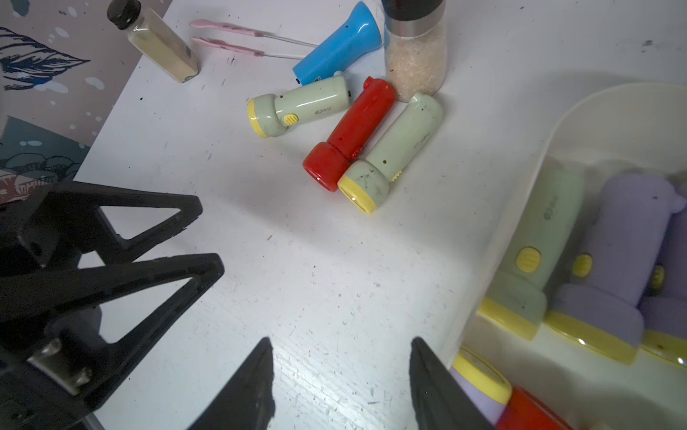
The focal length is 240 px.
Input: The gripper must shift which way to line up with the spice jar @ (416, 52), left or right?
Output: Right.
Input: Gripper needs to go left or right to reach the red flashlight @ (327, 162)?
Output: Left.
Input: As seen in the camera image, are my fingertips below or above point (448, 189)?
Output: Below.
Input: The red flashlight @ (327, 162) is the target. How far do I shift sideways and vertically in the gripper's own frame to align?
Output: 1.6 centimeters to the left, 2.2 centimeters up.
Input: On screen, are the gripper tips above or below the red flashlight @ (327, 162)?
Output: Below.
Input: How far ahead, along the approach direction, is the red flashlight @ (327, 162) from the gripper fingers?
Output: 17.6 centimeters.
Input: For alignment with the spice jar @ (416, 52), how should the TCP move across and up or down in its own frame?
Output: 6.5 centimeters to the right, 11.1 centimeters up.
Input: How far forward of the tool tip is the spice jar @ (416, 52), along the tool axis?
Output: 19.3 centimeters.
